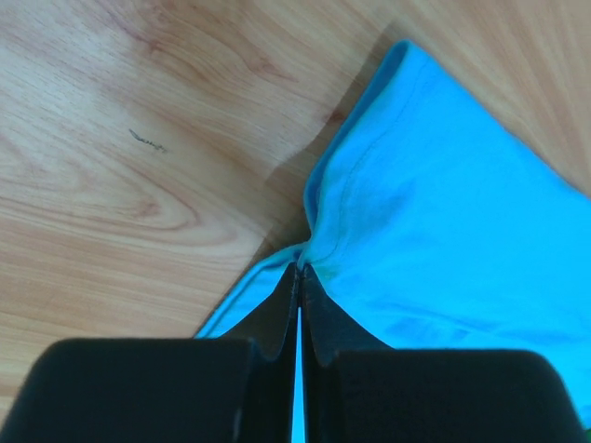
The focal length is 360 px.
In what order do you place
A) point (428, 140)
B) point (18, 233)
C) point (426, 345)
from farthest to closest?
point (426, 345) → point (428, 140) → point (18, 233)

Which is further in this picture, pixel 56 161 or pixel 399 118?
pixel 399 118

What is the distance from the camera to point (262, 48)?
11.7cm

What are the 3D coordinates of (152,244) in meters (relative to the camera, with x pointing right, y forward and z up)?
(-0.058, 0.147, -0.009)

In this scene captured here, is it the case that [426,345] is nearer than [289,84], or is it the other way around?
[289,84]

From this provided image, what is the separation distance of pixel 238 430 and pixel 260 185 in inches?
4.77

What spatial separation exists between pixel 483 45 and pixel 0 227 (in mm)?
189

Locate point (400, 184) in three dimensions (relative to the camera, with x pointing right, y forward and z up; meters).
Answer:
(0.047, 0.163, 0.017)

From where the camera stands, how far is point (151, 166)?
129 millimetres

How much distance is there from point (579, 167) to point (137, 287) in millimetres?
235

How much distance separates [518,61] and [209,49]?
12.3 centimetres

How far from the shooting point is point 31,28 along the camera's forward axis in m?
0.10

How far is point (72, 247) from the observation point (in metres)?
0.14

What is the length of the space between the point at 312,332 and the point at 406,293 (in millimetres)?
138

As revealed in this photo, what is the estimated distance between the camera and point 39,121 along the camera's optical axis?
0.366ft

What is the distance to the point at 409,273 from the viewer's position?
19.6 centimetres

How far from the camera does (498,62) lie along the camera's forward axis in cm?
14.4

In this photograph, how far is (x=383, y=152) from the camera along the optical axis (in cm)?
15.0

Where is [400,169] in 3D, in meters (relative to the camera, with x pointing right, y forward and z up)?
(0.046, 0.158, 0.023)

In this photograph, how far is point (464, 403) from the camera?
0.096 feet

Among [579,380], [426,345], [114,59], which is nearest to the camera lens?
[114,59]

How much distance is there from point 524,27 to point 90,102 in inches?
6.25

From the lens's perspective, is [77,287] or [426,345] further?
[426,345]
